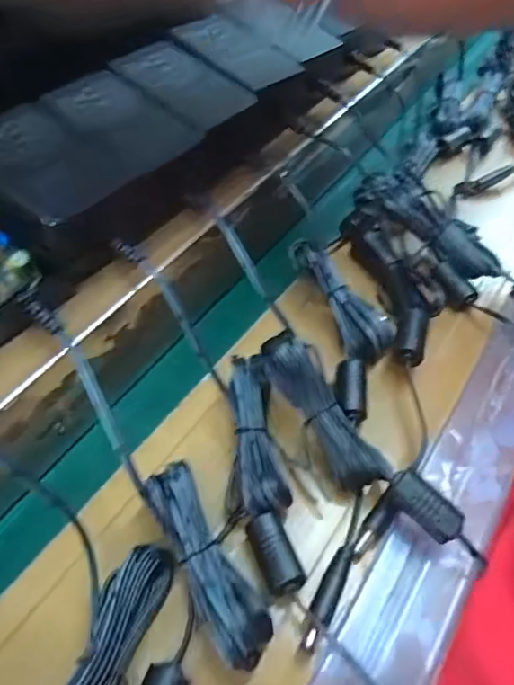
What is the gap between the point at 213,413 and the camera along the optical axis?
0.238 meters

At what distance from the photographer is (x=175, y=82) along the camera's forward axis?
0.255 meters

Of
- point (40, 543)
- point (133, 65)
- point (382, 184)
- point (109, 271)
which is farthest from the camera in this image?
point (382, 184)

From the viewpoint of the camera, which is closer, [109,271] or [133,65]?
[109,271]

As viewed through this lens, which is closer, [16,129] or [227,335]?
[16,129]

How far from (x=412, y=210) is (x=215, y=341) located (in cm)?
13.1

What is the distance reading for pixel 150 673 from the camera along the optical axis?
0.167m

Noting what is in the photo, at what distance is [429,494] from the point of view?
192mm

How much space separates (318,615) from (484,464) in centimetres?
9.8

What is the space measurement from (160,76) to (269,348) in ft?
0.481

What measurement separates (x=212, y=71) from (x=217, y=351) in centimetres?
14.5

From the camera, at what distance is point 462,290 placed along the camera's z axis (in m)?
0.275

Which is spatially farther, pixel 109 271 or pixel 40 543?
pixel 109 271

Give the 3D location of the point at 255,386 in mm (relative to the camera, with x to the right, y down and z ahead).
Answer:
(-1, 19, 227)

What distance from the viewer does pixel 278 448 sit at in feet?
0.725

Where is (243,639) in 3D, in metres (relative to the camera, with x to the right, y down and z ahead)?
(-0.004, 0.096, 0.167)

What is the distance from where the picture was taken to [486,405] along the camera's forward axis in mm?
235

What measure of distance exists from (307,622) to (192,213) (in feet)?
0.584

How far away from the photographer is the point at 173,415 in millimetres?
235

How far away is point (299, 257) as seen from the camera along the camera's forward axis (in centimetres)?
27.2

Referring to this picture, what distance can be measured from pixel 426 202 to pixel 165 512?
0.711 ft

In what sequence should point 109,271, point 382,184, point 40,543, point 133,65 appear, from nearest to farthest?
point 40,543
point 109,271
point 133,65
point 382,184

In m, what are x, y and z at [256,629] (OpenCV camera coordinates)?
(0.000, 0.095, 0.171)
